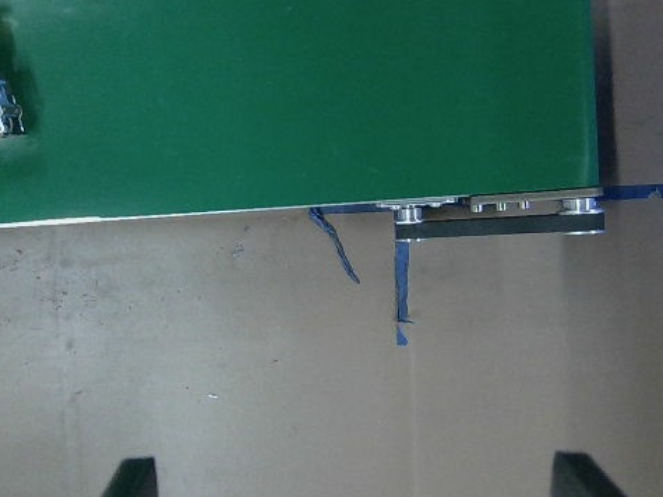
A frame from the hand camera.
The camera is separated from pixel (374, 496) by 47.9 centimetres.
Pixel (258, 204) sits 39.1 centimetres from the camera.
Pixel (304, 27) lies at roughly 38.5 centimetres from the camera.
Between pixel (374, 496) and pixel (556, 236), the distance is 22.8 centimetres.
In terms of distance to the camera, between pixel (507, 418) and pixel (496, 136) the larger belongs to pixel (507, 418).
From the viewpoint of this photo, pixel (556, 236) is 46.5 centimetres away.
